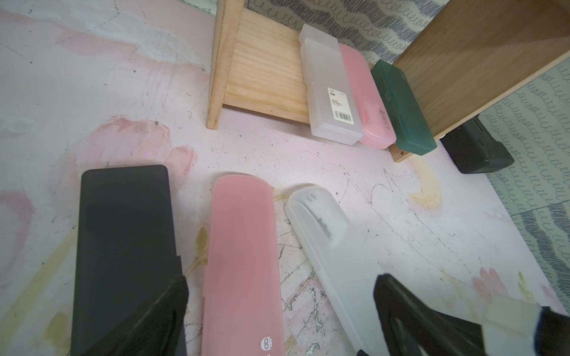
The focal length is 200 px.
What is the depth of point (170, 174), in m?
0.234
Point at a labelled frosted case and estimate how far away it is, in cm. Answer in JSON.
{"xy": [333, 113], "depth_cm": 26.3}
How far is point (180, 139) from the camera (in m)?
0.259
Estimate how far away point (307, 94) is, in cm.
29.3
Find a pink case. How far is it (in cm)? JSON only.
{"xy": [242, 329], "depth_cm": 18.1}
